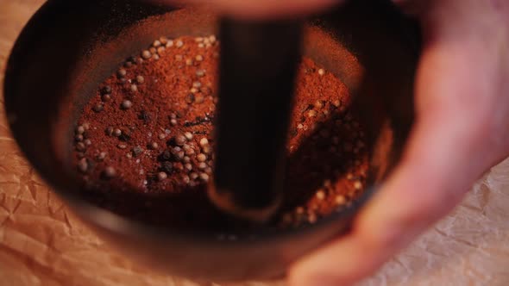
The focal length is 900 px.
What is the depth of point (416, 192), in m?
0.322
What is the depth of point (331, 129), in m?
0.371
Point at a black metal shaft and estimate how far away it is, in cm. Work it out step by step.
Position in the image: (254, 114)
Edges: (244, 217), (263, 22)
Span in the image = sqrt((263 - 244)^2 + (217 - 22)^2) = 196 px
Physical span: about 6.5 cm
Depth = focal length * physical span / span in the image = 900 * 6.5 / 196 = 29.8 cm
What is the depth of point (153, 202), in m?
0.341
